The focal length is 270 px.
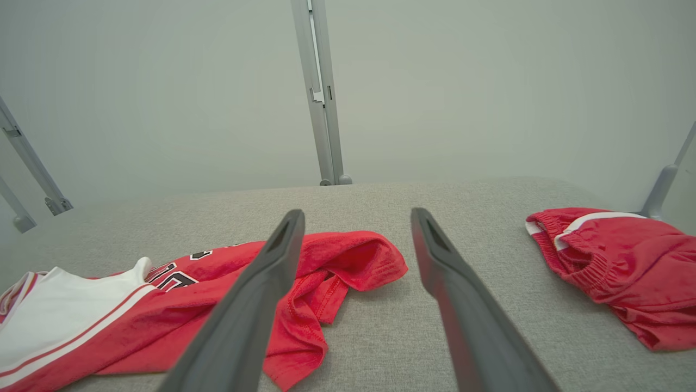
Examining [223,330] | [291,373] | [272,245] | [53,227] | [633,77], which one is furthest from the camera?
[633,77]

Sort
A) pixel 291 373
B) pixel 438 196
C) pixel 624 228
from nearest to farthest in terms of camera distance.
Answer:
pixel 291 373 → pixel 624 228 → pixel 438 196

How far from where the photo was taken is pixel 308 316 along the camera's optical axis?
0.769ft

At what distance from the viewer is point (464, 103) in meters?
0.692

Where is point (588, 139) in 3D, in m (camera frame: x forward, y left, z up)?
(0.705, -0.648, 0.151)

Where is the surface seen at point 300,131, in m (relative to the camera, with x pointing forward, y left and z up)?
(0.754, 0.130, 0.180)

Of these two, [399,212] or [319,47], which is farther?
[319,47]

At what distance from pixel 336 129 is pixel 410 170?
0.249m

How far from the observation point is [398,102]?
70.7cm

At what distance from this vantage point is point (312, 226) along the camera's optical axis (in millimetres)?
382

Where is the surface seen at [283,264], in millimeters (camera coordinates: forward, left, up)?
(84, 20, -22)

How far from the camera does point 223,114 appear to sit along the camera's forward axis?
748 mm

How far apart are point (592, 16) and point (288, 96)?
28.87 inches

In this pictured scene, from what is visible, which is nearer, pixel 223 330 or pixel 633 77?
pixel 223 330

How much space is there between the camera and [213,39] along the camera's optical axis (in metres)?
0.657

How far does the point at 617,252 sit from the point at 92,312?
1.737 ft

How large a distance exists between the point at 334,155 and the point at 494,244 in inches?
21.58

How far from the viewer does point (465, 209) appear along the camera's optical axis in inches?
15.57

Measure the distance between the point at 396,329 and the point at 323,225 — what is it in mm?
180

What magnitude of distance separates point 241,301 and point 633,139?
3.368 feet

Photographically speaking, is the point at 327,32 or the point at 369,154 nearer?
the point at 327,32

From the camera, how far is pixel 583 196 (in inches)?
16.48

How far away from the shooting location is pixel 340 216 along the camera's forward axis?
0.400 m
